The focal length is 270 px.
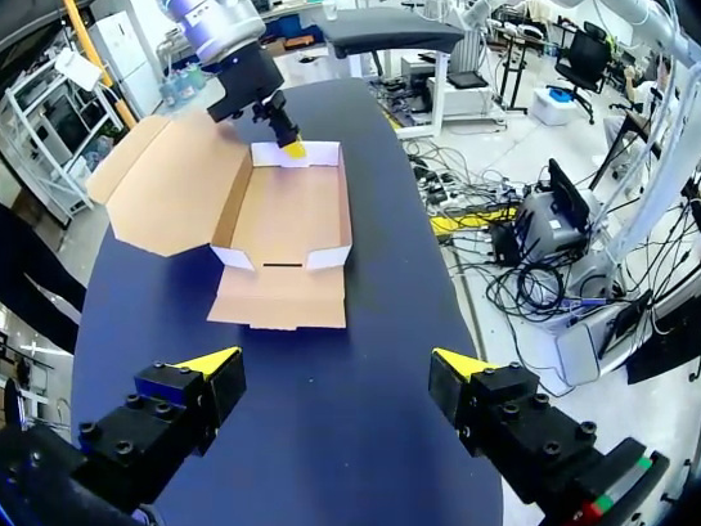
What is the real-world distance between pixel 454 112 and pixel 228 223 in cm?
180.4

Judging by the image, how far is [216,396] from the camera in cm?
8.2

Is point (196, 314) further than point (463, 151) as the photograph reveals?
No

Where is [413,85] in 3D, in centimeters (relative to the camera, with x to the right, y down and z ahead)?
(49.8, -134.8, 171.6)

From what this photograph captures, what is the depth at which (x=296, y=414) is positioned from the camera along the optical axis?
0.256 meters

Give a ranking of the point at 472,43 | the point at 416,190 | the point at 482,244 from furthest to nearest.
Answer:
the point at 472,43 → the point at 482,244 → the point at 416,190

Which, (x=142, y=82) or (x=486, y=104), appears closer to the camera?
(x=486, y=104)

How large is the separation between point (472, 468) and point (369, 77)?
2.421 metres

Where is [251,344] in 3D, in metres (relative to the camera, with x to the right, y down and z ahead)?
(-0.118, 0.098, 0.300)

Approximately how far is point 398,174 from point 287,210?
0.606 feet

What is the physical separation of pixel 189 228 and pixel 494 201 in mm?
1418

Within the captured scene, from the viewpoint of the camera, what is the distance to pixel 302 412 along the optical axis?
25.6 centimetres

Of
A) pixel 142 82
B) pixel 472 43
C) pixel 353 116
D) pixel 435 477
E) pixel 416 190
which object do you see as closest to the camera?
pixel 435 477

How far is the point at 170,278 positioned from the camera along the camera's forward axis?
0.360 metres

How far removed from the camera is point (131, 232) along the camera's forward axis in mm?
220

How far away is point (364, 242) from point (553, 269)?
3.377 feet

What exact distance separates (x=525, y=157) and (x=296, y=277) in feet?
6.131

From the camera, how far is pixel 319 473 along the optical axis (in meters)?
0.220

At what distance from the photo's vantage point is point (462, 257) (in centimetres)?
107.9

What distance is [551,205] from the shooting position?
0.863 metres

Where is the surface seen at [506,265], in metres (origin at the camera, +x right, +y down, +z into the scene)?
(0.647, 0.014, 0.998)

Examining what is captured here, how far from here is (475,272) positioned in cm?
103.1

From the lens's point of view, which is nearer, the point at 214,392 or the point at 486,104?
the point at 214,392
